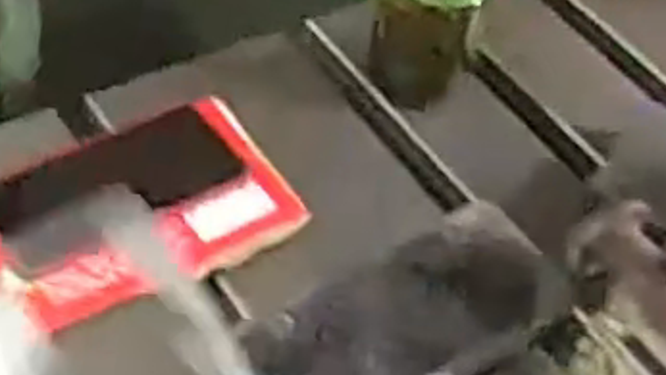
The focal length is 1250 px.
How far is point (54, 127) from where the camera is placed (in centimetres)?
81.2

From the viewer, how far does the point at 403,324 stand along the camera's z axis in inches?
22.90

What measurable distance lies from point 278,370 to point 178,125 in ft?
0.94

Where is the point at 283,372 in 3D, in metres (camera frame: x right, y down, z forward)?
(-0.022, 0.083, 0.563)

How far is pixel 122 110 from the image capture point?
2.682ft

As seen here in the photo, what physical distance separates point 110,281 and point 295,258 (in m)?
0.12

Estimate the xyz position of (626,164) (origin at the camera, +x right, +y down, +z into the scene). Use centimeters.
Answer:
(19.9, -1.6, 87.6)

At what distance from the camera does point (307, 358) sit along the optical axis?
562mm

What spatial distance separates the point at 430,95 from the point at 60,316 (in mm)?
322

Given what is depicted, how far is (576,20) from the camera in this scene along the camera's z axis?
100.3 centimetres

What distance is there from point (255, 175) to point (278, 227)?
1.61 inches

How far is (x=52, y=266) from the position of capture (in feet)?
2.41

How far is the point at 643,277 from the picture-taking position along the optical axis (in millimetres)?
574

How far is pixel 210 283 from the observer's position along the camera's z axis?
2.460 ft

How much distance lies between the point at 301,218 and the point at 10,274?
0.18 meters

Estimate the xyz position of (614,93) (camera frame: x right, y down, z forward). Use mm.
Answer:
(213, -72, 978)

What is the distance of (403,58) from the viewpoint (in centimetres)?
89.3

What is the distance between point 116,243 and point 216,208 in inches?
2.65
